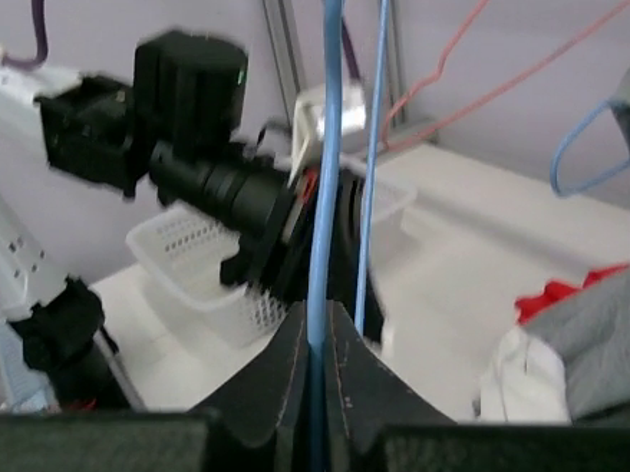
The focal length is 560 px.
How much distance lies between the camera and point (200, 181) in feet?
1.291

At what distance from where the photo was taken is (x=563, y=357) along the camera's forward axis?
0.505 metres

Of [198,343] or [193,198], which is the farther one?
[198,343]

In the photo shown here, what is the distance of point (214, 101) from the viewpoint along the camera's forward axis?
14.18 inches

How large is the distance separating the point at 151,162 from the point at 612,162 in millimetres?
728

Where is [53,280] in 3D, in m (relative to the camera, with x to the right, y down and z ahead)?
(-0.272, 0.046, 0.582)

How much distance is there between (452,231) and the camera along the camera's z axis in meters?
0.849

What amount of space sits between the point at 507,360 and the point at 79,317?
0.442 m

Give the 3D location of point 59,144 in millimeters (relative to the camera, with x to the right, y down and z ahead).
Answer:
(-181, -65, 399)

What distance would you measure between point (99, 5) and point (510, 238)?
67.3cm

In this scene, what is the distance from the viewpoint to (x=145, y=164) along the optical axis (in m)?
0.405

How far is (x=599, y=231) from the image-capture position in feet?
2.584

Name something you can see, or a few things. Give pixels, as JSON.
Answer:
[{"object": "blue hanger", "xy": [330, 115]}]

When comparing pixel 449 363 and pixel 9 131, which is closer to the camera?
pixel 9 131

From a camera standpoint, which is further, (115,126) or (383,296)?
(383,296)

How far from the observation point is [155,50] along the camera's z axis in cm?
35.2

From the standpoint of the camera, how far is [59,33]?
780 mm

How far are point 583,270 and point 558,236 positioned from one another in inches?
3.43
